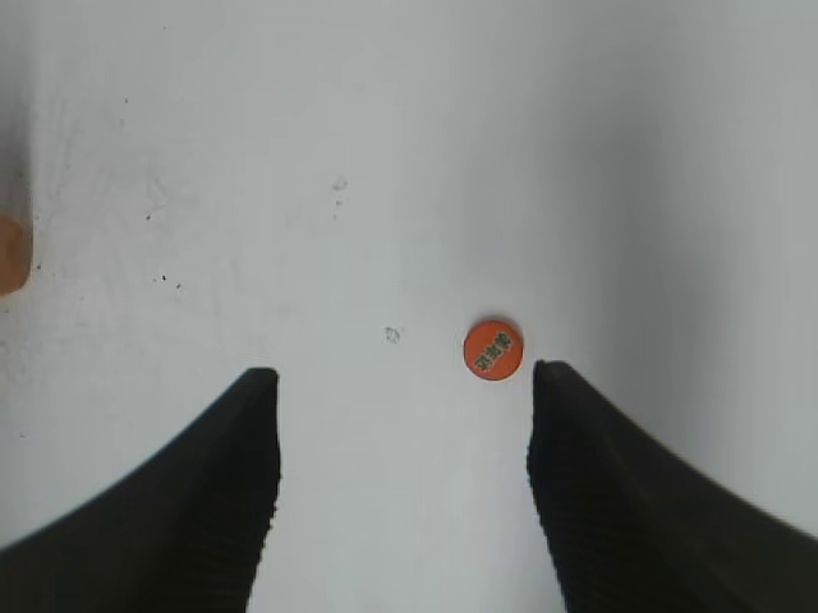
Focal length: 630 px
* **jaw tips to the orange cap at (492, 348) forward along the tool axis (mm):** 162
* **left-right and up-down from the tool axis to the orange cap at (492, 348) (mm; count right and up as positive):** (+45, -81)
